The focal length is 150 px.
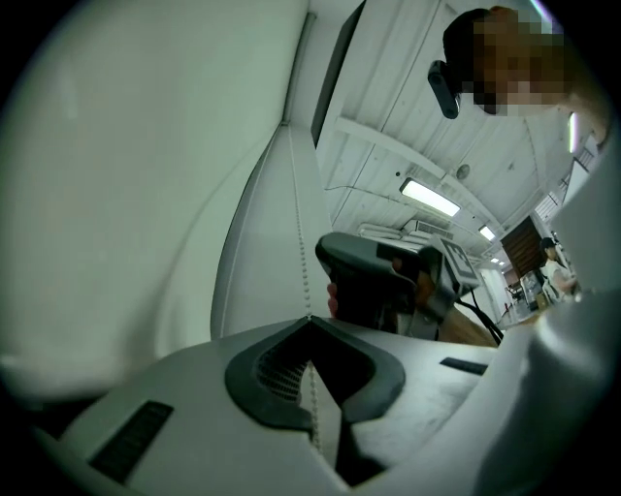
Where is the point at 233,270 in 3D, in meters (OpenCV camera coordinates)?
(-0.139, 0.043, 0.242)

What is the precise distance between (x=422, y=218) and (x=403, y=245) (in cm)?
57.9

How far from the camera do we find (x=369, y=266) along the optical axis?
0.446 feet

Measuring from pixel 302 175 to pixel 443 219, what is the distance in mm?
2917

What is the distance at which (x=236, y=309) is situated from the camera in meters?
0.21

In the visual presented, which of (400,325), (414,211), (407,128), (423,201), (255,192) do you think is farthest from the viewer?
(414,211)

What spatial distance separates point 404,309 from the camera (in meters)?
0.12

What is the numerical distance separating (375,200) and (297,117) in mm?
1380

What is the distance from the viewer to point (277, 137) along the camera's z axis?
0.64 m

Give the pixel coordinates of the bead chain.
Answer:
[299,223]

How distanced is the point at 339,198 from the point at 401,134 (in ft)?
3.23

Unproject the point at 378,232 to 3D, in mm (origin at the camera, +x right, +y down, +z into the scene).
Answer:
(1041, -228, 2123)

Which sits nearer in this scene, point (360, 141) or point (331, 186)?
point (360, 141)

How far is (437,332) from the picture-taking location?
3.91 inches

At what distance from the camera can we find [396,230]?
2231 mm

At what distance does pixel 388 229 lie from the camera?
217.4 centimetres

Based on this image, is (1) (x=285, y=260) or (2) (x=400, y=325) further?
(1) (x=285, y=260)

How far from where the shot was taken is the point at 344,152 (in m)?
1.28
